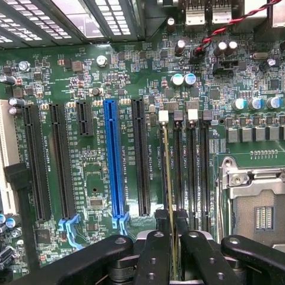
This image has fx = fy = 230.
Camera-to-point at (x=78, y=146) range? Round it. Tell me briefly.

Estimated at 19 centimetres.

Camera-to-point at (x=109, y=162) range? Round it. Tell me briefly.

Estimated at 18 centimetres.

Camera-to-point at (x=181, y=91) range? Round it. Tell me briefly.

Estimated at 18 centimetres.

Camera-to-point at (x=264, y=70) range? Round it. Tell me briefly.

Estimated at 17 centimetres.

